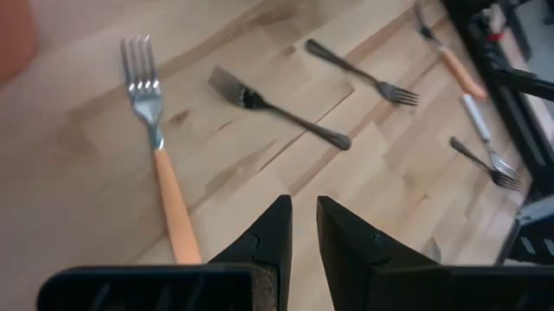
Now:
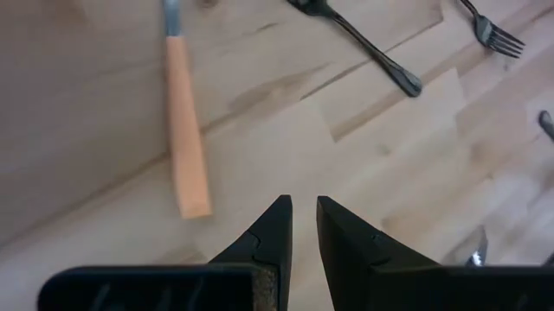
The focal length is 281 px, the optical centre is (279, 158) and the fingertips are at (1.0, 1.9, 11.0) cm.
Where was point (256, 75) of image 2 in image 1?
[223, 161]
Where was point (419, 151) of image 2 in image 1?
[361, 189]
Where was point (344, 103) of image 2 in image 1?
[293, 166]
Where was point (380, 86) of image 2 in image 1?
[318, 147]
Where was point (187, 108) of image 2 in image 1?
[175, 195]
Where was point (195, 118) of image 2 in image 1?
[182, 200]
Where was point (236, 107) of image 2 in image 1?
[212, 187]
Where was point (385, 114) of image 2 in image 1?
[327, 167]
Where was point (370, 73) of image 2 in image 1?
[308, 140]
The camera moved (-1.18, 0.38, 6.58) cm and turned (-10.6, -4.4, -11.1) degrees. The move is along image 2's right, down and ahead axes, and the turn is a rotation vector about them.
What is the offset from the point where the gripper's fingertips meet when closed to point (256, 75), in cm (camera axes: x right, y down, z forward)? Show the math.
Match in image 1: (223, 161)
Lens distortion: small
Without the rotation = (223, 161) rotated by (10.6, 4.4, 11.1) degrees = (250, 100)
Parallax in y = 100 - 75 = 25 px
Pixels from centre = 100 - 158 = -58 px
Depth = (focal length * move down - pixels from centre * move ahead) / parallax = (281 * 0.38 - (-58) * 6.58) / 25 = (106.78 - (-381.64)) / 25 = 488.42 / 25 = 19.5 cm
Right of the camera = (x - centre x) * depth / focal length = (256 - 279) * 19.5 / 281 = -1.6 cm
Down from the camera = (y - centre y) * depth / focal length = (75 - 158) * 19.5 / 281 = -5.8 cm
Offset = (right, down, depth) - fingertips = (-1.6, -5.8, 19.5) - (1.0, 1.9, 11.0) = (-2.6, -7.7, 8.5) cm
Between the fingers? no
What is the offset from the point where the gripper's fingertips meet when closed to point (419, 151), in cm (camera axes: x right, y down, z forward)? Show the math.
Match in image 1: (361, 189)
Lens distortion: small
Without the rotation = (361, 189) rotated by (10.6, 4.4, 11.1) degrees = (381, 155)
Parallax in x = 381 - 419 = -38 px
Pixels from centre = 381 - 279 = 102 px
Depth = (focal length * move right - pixels from centre * move ahead) / parallax = (281 * (-1.18) - 102 * 6.58) / (-38) = (-331.58 - 671.16) / (-38) = -1002.74 / (-38) = 26.4 cm
Right of the camera = (x - centre x) * depth / focal length = (419 - 279) * 26.4 / 281 = 13.2 cm
Down from the camera = (y - centre y) * depth / focal length = (151 - 158) * 26.4 / 281 = -0.7 cm
Offset = (right, down, depth) - fingertips = (13.2, -0.7, 26.4) - (1.0, 1.9, 11.0) = (12.2, -2.6, 15.4) cm
Between the fingers? no
